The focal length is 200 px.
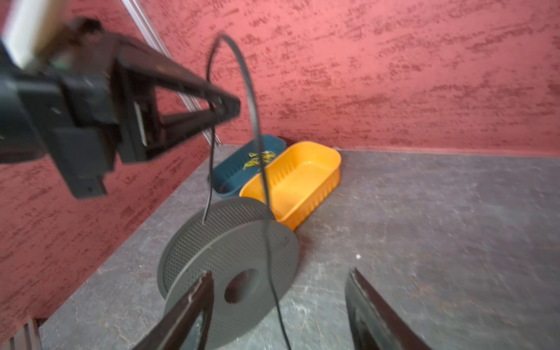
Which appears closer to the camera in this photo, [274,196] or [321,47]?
[321,47]

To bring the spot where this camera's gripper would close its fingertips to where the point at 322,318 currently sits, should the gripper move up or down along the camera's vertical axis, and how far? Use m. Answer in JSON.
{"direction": "down", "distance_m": 0.165}

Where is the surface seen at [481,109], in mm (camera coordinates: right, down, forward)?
(396, -109, 380)

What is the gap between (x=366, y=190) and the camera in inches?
17.42

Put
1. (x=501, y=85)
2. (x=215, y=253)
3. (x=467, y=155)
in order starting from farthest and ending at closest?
1. (x=467, y=155)
2. (x=501, y=85)
3. (x=215, y=253)

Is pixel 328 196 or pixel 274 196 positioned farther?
pixel 274 196

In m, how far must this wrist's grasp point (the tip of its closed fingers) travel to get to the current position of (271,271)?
0.222

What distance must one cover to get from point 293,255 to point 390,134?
0.384 metres

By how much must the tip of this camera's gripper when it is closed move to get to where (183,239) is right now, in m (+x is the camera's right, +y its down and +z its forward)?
(-0.125, 0.037, 0.173)

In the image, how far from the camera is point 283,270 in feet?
1.037

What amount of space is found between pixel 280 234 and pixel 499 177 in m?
0.420

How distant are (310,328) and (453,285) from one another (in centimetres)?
21.3

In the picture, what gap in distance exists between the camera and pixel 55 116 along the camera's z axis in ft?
0.269

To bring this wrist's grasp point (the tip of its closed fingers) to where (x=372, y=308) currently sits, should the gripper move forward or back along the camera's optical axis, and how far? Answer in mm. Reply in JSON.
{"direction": "back", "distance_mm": 25}

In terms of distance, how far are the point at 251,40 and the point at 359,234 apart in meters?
0.507

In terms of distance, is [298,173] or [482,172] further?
[298,173]

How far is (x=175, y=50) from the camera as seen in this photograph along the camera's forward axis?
68.5 cm

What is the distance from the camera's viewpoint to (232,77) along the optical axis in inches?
24.91

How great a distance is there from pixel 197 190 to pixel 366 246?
1.811 feet

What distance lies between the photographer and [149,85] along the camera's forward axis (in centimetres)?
11.2

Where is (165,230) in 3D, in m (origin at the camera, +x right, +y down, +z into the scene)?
(-0.332, 0.170, 0.590)

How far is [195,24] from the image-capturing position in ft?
1.867

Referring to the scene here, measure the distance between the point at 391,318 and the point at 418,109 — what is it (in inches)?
19.22

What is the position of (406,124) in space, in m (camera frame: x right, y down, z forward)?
(0.306, -0.101, 0.464)

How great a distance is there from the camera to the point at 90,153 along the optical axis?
97mm

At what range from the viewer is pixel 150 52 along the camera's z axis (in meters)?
0.129

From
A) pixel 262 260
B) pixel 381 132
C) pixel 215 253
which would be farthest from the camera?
pixel 381 132
